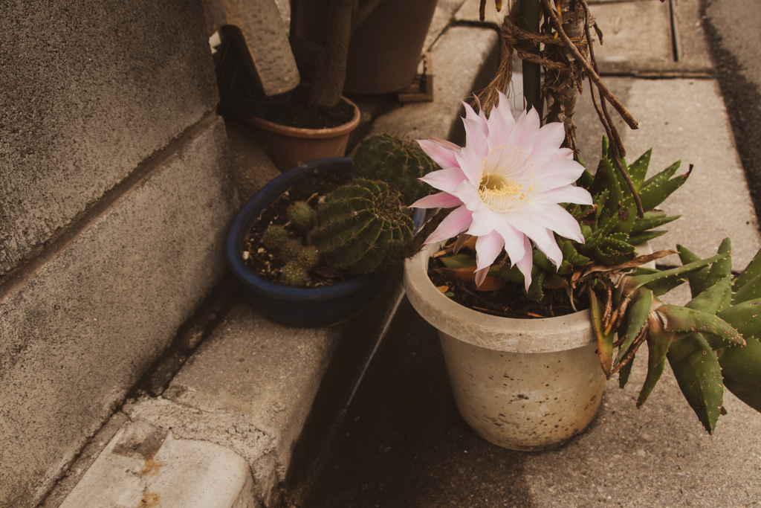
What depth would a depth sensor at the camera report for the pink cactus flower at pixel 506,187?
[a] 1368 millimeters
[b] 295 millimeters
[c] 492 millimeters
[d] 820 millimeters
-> [c]
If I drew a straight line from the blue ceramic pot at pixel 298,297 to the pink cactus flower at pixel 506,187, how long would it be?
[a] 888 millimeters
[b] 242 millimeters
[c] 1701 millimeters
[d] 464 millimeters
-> [b]
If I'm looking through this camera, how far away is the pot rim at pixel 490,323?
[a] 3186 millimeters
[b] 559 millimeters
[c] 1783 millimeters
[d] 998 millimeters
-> [b]
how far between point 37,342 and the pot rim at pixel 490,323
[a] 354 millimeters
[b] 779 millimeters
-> [a]
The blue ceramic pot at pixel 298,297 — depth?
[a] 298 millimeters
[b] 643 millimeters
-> [b]
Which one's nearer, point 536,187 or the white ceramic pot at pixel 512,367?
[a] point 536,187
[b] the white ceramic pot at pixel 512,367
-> [a]
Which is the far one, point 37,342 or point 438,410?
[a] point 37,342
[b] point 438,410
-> [b]
